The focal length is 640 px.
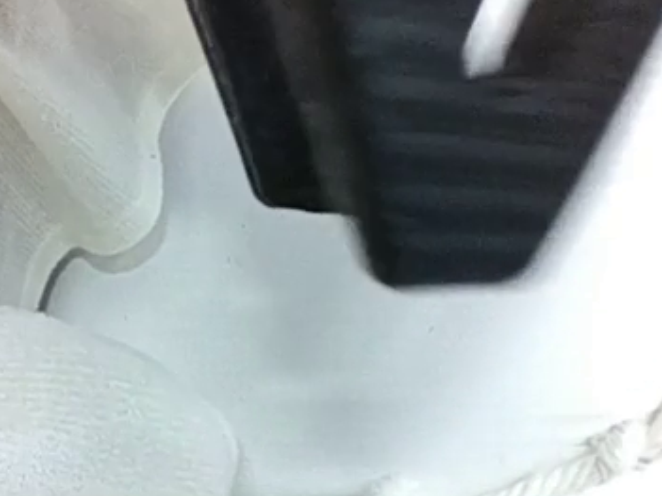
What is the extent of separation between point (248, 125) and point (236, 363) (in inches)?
2.99

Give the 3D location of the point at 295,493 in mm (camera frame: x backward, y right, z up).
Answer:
(-118, -7, -47)

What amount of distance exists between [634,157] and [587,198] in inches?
0.57

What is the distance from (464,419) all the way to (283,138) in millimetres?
71

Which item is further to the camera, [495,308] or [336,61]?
[495,308]

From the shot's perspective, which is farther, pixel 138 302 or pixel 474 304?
pixel 138 302

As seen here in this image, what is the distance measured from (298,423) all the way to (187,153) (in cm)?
7.3

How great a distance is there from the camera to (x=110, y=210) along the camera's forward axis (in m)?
0.137

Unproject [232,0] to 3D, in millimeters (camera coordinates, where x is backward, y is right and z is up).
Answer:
(-59, -9, 24)

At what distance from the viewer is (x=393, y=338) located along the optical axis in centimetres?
12.4

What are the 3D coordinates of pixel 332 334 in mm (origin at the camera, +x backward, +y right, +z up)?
(-128, 0, -17)

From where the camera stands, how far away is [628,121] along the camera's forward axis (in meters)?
0.126

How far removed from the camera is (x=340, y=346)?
0.127 m

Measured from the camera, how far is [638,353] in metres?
0.110

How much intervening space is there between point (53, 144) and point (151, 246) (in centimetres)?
3.5

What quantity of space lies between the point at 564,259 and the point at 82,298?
0.110m

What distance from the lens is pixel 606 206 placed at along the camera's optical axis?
0.399 feet

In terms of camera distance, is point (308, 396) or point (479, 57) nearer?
point (479, 57)

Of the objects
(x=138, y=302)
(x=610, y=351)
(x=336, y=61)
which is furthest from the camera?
(x=138, y=302)

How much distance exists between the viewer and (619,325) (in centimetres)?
11.3

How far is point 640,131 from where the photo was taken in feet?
0.411

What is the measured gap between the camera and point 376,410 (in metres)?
0.120

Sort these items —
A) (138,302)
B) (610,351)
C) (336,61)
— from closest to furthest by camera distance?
1. (336,61)
2. (610,351)
3. (138,302)
